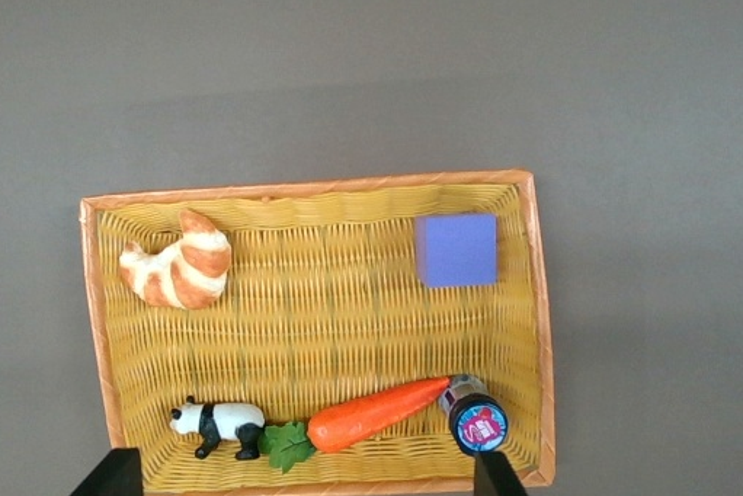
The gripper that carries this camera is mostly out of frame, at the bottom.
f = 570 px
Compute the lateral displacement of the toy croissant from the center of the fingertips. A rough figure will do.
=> Left by 13 centimetres
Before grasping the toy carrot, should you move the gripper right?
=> Yes
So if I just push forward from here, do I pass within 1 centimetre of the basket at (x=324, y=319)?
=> No
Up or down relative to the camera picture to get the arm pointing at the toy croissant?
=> Up
